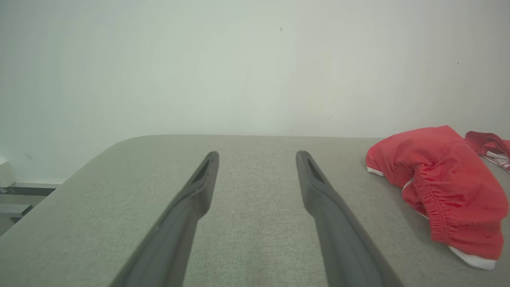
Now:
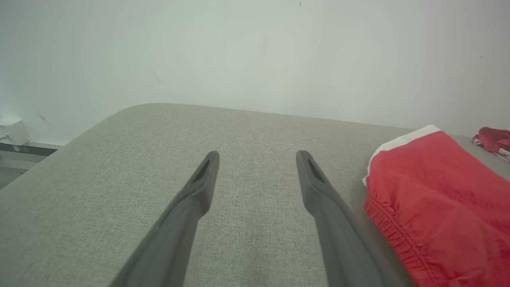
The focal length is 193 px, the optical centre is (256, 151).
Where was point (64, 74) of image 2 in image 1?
[50, 112]
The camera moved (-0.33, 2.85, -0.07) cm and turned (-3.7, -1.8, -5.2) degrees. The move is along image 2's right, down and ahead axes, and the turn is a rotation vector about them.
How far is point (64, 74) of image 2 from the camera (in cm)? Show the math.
Same point in image 1: (50, 112)
Lens distortion: too large to triangulate
Depth ≈ 57.7 cm
